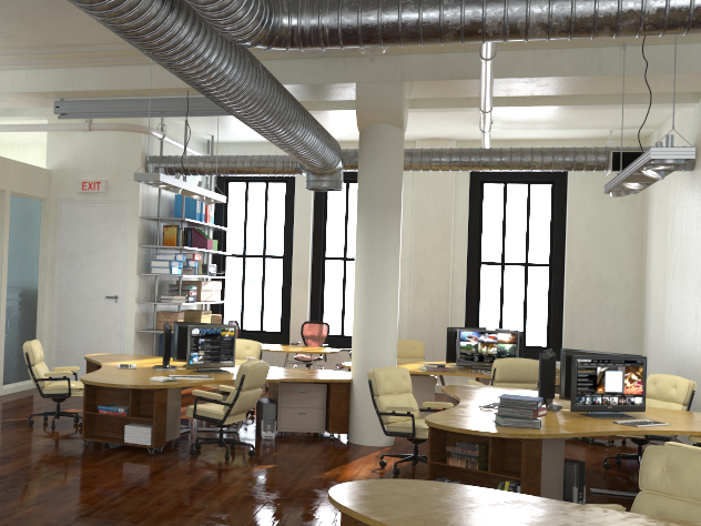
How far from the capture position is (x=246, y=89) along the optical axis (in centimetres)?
813

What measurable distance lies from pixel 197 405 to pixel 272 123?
9.87 ft

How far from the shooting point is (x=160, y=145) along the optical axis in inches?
611

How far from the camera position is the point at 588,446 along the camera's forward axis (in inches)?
504

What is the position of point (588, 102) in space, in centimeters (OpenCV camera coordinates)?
(300, -209, 1382)

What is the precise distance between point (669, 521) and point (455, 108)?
9301 millimetres

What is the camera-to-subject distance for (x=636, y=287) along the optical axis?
17.8m

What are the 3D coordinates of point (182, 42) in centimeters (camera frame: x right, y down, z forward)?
(-108, -144, 637)

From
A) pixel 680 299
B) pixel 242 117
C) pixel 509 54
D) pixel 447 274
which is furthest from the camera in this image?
pixel 447 274

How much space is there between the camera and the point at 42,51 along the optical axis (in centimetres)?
1088

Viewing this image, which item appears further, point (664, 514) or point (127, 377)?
point (127, 377)

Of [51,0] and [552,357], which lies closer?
[51,0]

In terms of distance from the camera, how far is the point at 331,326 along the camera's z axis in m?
25.0

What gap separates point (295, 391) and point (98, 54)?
4.62m

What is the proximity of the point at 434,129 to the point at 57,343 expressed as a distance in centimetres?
710

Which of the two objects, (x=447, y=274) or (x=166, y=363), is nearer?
(x=166, y=363)

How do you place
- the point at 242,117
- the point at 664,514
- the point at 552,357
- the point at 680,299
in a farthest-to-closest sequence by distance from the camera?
the point at 680,299 > the point at 552,357 > the point at 242,117 > the point at 664,514

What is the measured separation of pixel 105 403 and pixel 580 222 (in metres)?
10.2

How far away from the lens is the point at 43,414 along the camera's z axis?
11343 mm

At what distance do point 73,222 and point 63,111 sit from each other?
10.6 feet

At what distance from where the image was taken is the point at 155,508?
25.3 feet

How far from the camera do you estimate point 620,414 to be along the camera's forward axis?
972 centimetres

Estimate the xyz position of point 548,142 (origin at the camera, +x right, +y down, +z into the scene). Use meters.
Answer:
(3.28, -2.07, 18.06)
